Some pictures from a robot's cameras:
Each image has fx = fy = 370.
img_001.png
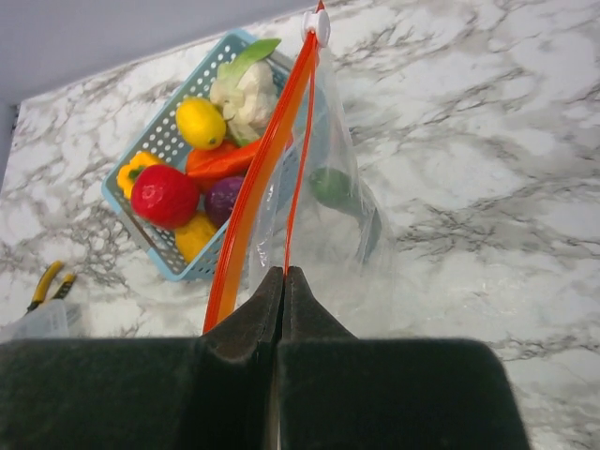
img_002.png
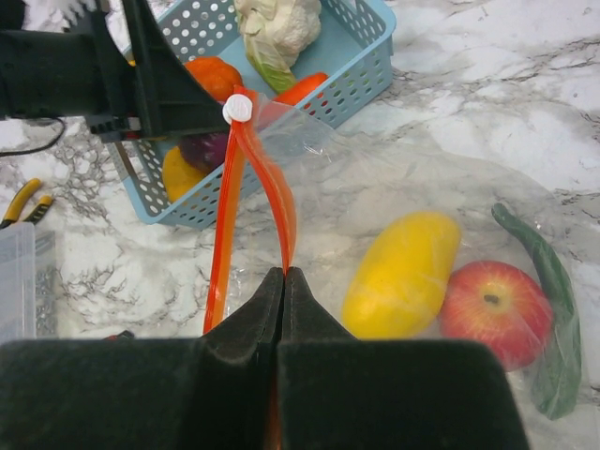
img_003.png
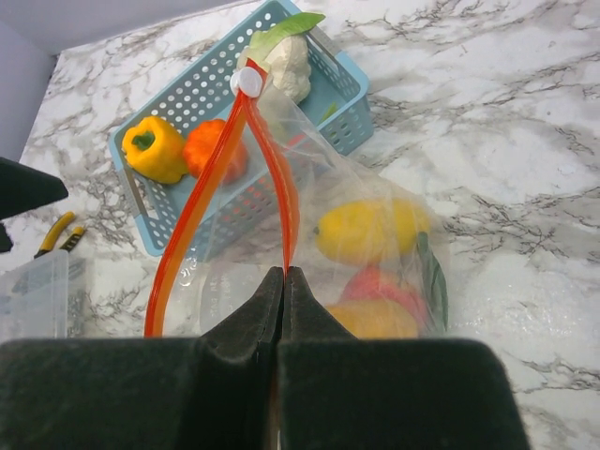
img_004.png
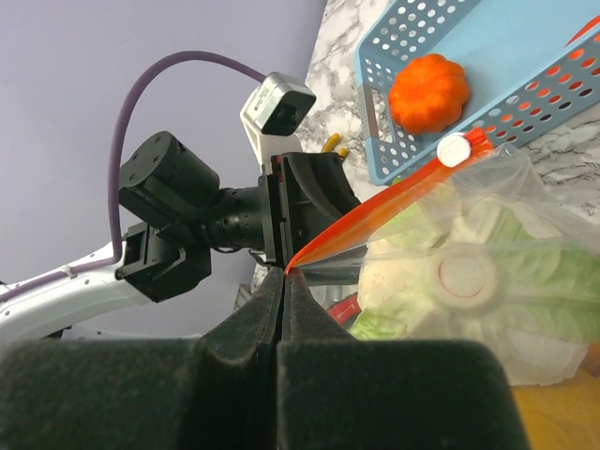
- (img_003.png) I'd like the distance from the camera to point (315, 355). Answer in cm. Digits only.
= 3.3
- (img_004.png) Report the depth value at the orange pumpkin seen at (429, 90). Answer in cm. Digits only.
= 37.3
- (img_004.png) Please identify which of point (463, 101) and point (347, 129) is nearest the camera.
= point (463, 101)
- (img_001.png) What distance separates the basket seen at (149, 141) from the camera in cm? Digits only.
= 52.1
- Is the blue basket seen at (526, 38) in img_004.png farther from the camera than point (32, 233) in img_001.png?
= no
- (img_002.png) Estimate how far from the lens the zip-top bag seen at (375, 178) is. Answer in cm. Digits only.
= 37.2
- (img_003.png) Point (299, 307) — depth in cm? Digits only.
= 9.8
